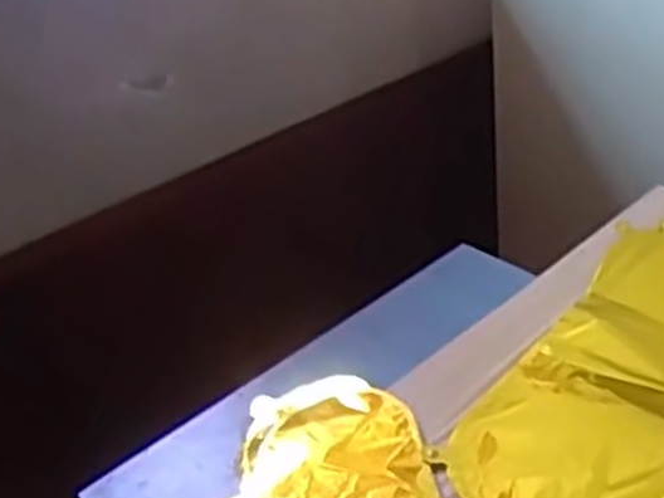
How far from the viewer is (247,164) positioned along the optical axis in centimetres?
118.8

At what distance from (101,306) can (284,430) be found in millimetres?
407

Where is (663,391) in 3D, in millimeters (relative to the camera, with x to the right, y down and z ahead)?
(233, 100, 687)

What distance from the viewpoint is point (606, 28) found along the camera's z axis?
113.5 cm

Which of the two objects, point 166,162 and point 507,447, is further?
point 166,162

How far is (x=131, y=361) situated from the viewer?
111.5cm

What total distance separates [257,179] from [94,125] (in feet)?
0.732

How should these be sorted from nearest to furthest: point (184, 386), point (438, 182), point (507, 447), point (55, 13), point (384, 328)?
point (507, 447), point (384, 328), point (55, 13), point (184, 386), point (438, 182)

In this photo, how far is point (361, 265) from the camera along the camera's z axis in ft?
4.351

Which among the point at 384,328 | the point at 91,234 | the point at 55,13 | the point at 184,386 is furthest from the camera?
the point at 184,386

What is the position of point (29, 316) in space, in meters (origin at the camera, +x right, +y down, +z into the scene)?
(-0.287, 0.065, 0.976)

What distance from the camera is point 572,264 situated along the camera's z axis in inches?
32.36

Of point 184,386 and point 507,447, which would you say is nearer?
point 507,447

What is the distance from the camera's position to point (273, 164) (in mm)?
1213

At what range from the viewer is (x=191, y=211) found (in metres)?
1.141

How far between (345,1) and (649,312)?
629mm

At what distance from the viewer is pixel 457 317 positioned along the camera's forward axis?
83.7cm

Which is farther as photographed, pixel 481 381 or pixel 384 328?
pixel 384 328

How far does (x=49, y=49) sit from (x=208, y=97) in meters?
0.247

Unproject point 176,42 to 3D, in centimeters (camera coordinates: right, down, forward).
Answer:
(-16.1, -21.4, 109.3)

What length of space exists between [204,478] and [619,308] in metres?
0.340

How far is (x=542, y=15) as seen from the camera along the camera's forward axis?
1139mm

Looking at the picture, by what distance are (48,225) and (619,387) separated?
630 mm
